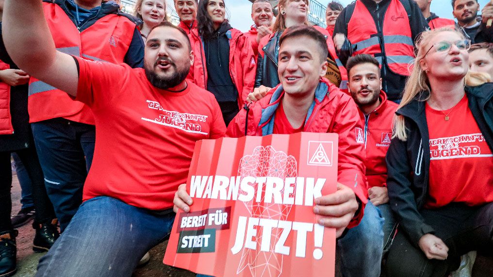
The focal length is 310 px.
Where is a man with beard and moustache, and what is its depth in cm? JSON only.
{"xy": [373, 134], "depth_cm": 148.1}
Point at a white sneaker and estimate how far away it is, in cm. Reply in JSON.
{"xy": [463, 276], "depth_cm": 114.5}
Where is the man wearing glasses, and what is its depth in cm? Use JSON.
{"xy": [380, 24], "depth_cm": 186.6}
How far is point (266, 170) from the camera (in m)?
0.906
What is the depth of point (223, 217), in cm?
90.2
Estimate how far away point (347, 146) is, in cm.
104.9
